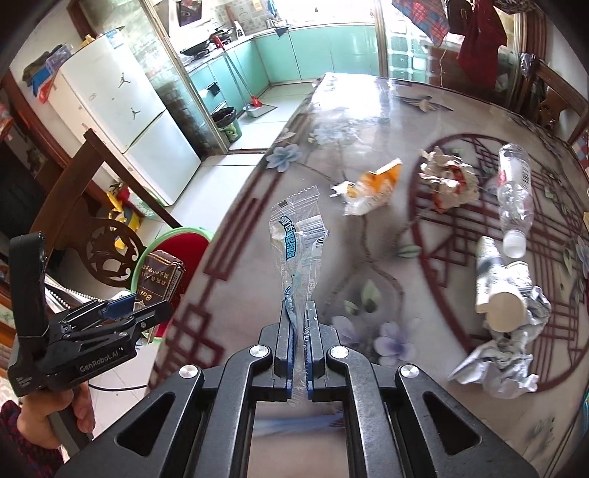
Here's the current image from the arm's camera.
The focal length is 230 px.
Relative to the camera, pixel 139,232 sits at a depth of 156.9 centimetres.
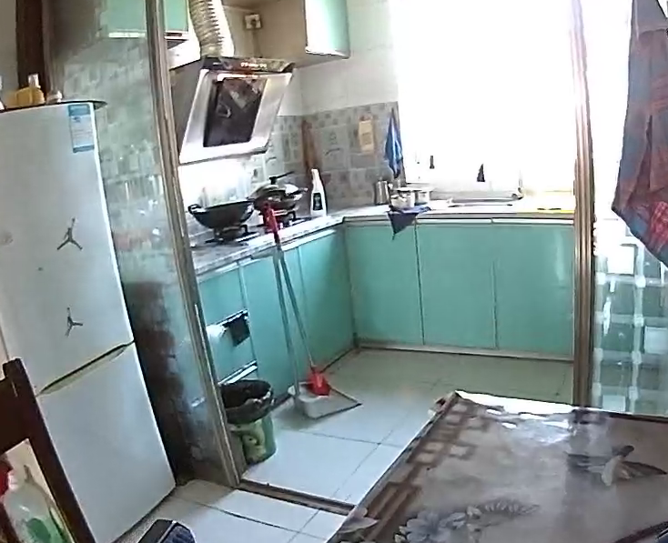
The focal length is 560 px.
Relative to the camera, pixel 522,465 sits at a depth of 62.5 centimetres.
